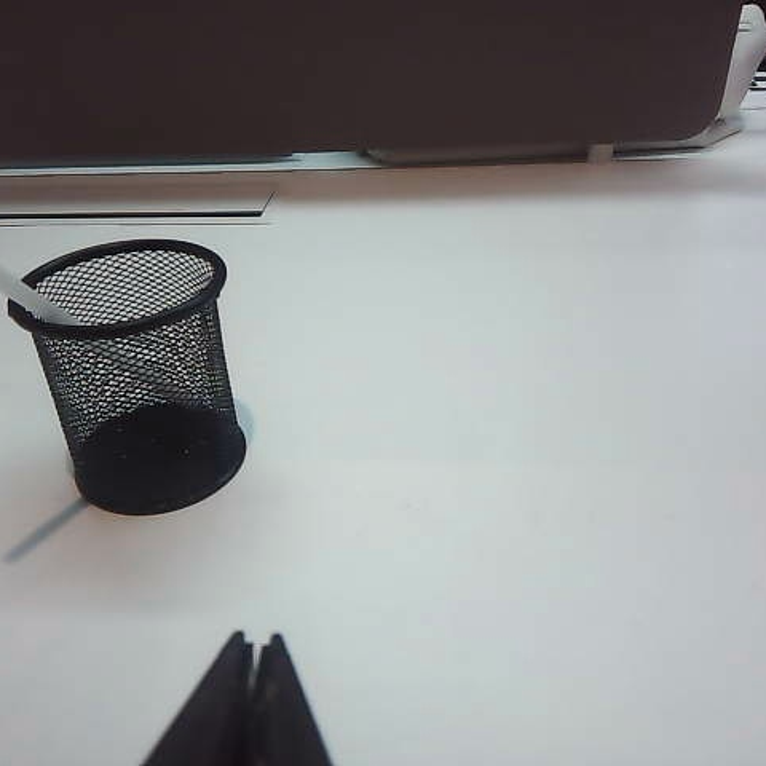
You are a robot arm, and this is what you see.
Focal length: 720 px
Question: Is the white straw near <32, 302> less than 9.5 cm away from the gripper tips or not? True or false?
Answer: False

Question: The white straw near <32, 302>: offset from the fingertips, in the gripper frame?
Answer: Left 11.3 cm, down 4.4 cm and forward 20.0 cm

